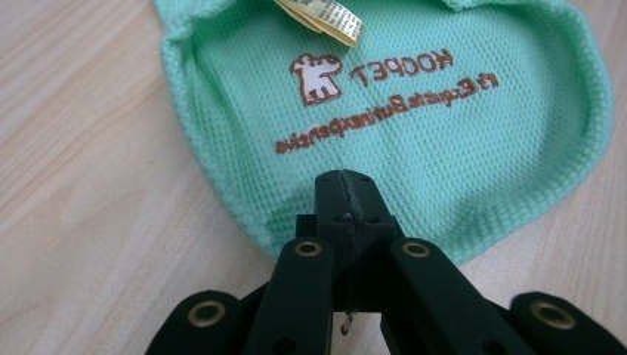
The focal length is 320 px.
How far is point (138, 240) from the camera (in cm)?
10.8
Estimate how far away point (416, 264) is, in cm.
6.5
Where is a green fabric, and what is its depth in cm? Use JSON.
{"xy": [414, 111], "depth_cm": 12.7}
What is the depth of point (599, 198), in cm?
12.0
